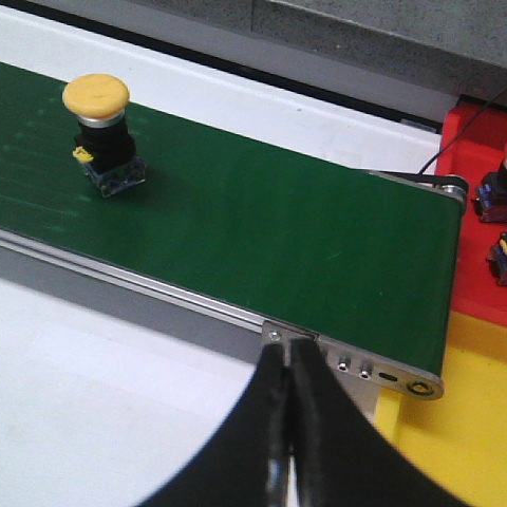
| gap fingertips the red tray at (500, 306) (inches) | 13.9 |
